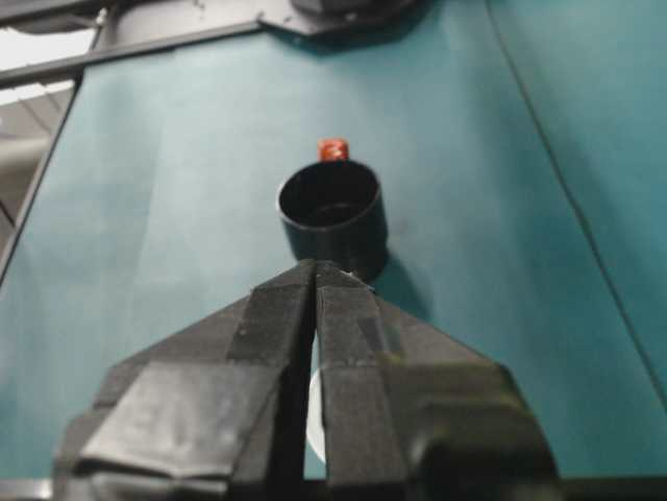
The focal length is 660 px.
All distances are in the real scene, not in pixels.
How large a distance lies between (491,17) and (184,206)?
1.297 feet

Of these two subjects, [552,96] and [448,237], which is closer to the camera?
[448,237]

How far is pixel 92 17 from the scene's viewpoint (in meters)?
0.971

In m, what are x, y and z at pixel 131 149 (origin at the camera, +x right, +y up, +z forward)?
(-0.216, 0.133, 0.653)

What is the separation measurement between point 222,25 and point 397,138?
0.361m

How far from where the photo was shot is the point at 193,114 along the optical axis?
67.8 centimetres

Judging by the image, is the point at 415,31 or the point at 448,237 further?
the point at 415,31

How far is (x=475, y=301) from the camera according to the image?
0.440 meters

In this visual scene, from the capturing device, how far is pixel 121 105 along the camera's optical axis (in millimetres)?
719

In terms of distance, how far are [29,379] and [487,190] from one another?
0.371 meters

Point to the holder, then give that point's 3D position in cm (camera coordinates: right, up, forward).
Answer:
(331, 204), at (-1.1, 5.8, 49.0)

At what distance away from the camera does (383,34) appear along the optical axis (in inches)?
28.36

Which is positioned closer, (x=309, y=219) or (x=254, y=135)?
(x=309, y=219)

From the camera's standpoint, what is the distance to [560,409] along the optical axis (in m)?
0.374

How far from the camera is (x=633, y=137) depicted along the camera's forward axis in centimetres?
52.7

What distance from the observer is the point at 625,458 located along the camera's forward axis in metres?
0.347

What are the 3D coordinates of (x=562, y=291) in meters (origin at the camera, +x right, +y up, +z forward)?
(0.143, -0.007, 0.432)

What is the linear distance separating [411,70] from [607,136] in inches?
8.50
